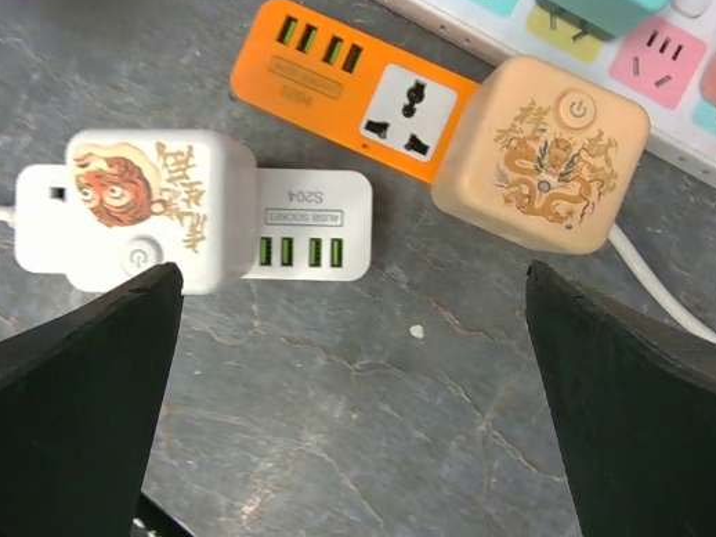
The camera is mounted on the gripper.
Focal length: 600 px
### Seen from the camera, in which direction would pushing the beige cube located at (542, 157) sideways never bring it nearer to the orange socket strip: left or right?
right

### Which of the gripper's sides, right or left, faces away from the beige cube located at (542, 157) from the wrist camera's view?
left

### Taking image rows numbered from the top, is the row of the beige cube located at (542, 157) minus the row of the orange socket strip negative or positive?
positive

